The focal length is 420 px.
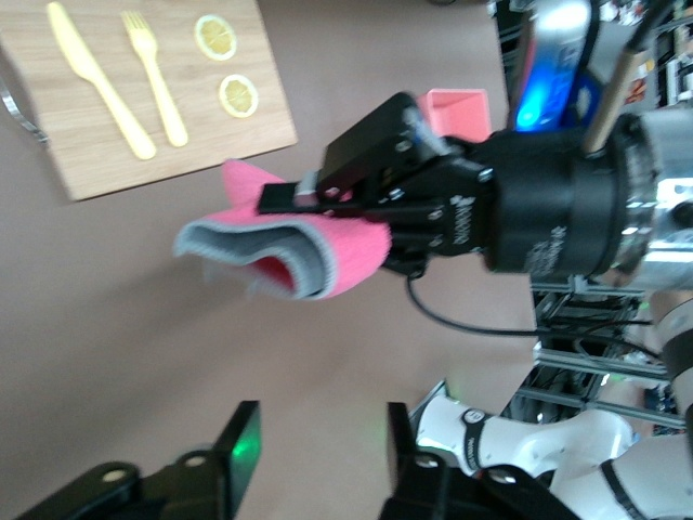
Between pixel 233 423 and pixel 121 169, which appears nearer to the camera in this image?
pixel 233 423

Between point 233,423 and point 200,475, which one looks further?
point 233,423

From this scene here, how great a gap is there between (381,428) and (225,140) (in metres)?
0.633

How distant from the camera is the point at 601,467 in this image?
0.676 m

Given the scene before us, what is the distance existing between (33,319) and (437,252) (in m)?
0.438

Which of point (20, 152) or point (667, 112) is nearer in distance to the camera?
point (667, 112)

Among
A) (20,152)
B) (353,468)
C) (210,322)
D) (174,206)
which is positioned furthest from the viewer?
(353,468)

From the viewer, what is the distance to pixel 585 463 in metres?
0.727

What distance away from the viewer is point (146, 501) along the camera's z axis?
0.105 metres

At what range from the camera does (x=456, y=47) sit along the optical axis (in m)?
1.101

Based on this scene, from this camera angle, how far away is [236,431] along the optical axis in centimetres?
13.4

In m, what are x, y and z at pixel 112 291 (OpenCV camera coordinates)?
(-0.284, 0.033, 0.498)

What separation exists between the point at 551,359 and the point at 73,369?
4.913ft

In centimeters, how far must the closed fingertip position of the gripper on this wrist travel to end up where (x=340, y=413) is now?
65.3

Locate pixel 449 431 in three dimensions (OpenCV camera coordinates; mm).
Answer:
(220, 367, 920)

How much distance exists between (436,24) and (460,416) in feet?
3.079

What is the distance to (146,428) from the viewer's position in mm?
527

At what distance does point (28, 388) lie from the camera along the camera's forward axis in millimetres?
440

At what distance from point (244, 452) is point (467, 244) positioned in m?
0.169

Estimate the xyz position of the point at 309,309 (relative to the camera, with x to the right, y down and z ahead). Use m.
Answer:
(-0.070, 0.077, 0.725)

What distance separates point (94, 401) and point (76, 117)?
323 mm

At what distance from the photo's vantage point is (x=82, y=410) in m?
0.475

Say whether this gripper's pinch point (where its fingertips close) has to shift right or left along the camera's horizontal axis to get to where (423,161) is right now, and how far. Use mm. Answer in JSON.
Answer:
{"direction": "right", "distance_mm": 49}

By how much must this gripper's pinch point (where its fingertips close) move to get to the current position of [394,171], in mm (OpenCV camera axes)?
(34, -112, 59)

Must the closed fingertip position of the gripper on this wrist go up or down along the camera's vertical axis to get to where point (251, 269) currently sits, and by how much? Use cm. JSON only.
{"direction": "up", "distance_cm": 5.9}

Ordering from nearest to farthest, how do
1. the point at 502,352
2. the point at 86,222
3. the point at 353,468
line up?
the point at 86,222 < the point at 353,468 < the point at 502,352

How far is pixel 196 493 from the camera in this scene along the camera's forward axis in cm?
9.6
